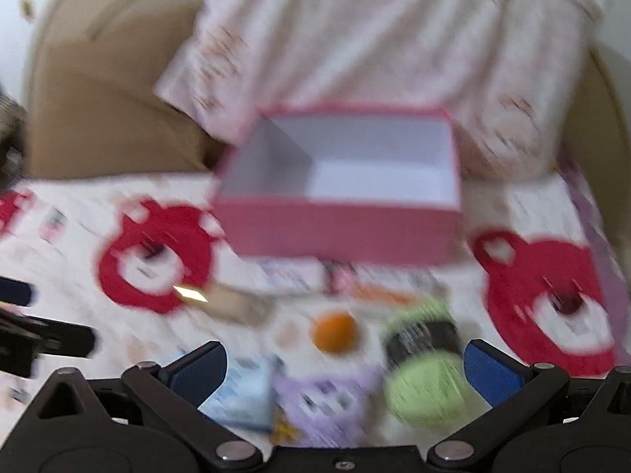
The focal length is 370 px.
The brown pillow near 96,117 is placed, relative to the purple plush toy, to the left in this shot.
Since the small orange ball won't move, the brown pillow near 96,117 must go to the right in the image to meet it.
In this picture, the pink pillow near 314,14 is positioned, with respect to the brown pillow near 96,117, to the right.
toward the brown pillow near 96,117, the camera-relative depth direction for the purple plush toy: farther
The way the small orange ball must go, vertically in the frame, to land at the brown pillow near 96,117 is up.
